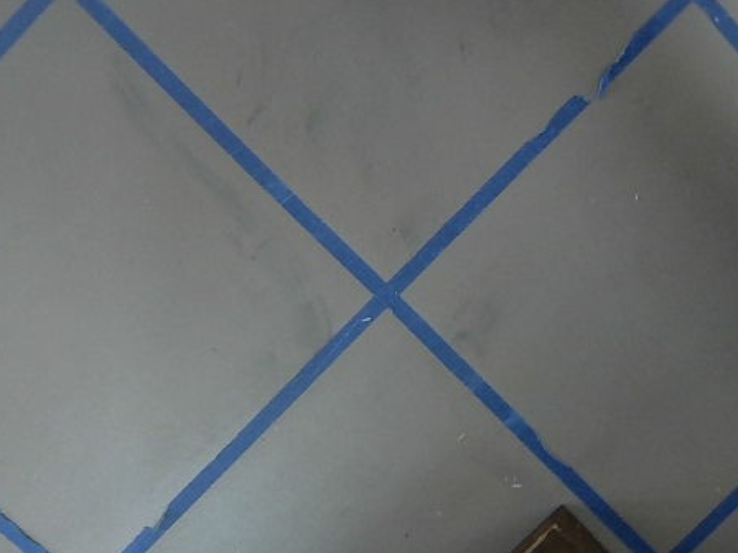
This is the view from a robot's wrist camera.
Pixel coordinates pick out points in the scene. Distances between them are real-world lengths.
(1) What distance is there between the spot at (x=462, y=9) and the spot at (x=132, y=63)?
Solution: About 0.179 metres
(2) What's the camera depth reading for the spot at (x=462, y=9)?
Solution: About 0.419 metres
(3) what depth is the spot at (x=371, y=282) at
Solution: About 0.428 metres
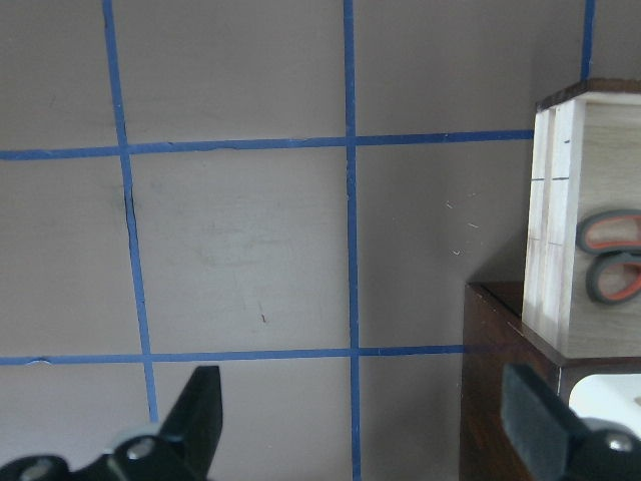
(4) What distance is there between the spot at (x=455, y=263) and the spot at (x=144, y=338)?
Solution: About 0.360 metres
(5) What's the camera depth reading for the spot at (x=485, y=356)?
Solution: About 0.469 metres
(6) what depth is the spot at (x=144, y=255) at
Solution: About 0.515 metres
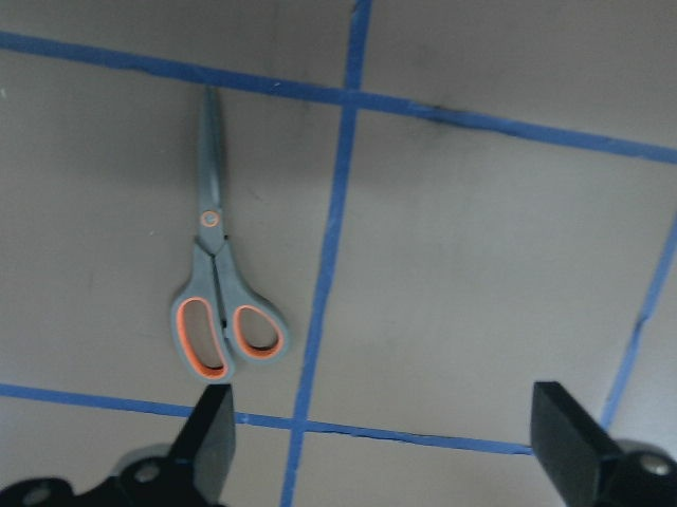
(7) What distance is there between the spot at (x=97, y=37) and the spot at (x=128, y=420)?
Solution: About 0.266 metres
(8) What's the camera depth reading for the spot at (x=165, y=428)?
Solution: About 0.369 metres
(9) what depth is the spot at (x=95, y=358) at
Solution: About 0.352 metres
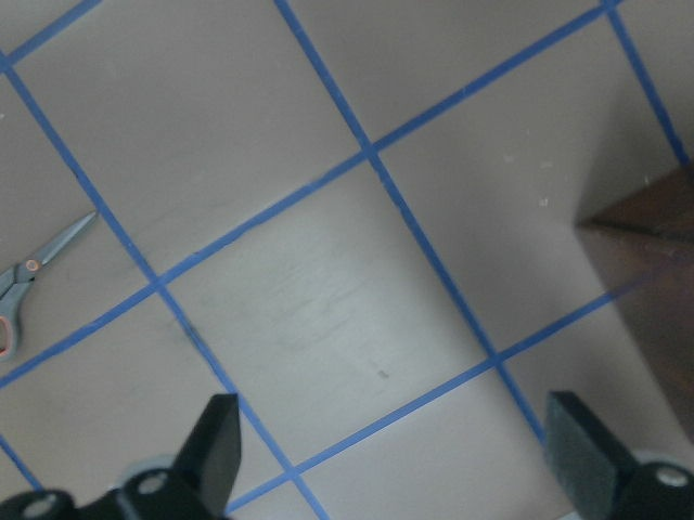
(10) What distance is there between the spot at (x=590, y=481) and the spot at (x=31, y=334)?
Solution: About 0.531 metres
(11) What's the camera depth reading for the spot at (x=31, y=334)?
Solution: About 0.496 metres
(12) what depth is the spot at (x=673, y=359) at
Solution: About 0.422 metres
